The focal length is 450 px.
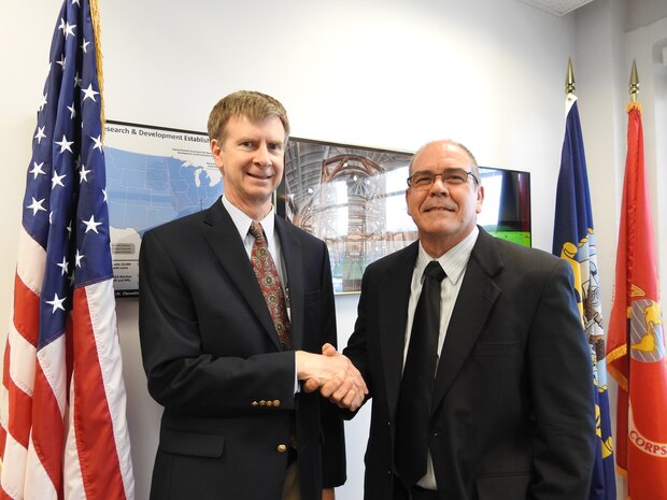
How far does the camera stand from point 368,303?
1.54m

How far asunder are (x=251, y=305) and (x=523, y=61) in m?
2.41

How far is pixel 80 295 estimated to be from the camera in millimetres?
1319

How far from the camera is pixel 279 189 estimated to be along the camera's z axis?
1894 mm

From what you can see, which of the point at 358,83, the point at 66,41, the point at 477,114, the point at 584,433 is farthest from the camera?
the point at 477,114

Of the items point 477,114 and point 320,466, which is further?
point 477,114

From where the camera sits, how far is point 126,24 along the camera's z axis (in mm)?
1638

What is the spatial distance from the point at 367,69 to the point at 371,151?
41 cm

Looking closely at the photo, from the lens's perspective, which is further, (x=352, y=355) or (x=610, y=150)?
(x=610, y=150)

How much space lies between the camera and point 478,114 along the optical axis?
8.36ft

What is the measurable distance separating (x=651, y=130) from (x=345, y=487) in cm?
267

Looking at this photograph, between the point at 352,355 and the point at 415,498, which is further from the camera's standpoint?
the point at 352,355

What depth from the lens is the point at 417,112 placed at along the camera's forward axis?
233cm

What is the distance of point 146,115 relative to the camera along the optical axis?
1.66m

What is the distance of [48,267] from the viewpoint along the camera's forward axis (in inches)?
51.3

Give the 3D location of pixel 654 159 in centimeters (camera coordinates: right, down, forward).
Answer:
(191, -54, 268)

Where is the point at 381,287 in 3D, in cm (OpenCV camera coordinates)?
(16, 12, 147)

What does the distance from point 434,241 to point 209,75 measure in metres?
1.12

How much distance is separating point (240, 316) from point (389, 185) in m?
1.19

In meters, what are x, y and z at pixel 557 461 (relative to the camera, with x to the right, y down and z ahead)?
(0.55, 0.52, 1.11)

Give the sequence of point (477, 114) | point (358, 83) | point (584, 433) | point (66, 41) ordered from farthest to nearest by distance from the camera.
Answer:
point (477, 114) > point (358, 83) > point (66, 41) > point (584, 433)

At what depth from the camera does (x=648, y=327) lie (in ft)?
7.80

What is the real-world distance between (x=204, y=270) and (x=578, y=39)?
3.00 m
